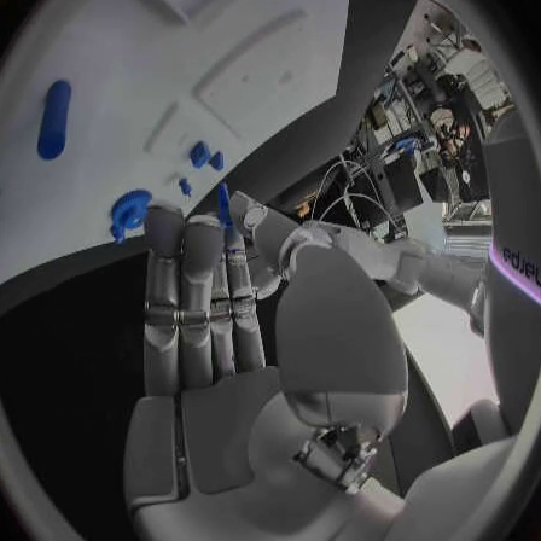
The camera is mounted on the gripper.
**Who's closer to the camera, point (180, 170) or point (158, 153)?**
The nearer one is point (158, 153).

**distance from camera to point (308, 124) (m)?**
Close to 0.27m.

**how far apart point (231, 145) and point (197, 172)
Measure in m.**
Roughly 0.06m.

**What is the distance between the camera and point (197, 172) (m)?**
Approximately 0.21m.

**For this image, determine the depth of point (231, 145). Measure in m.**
It's roughly 0.21m from the lens.

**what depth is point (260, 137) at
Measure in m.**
0.23m.

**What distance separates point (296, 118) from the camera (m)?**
Point (296, 118) sits about 0.23m away.

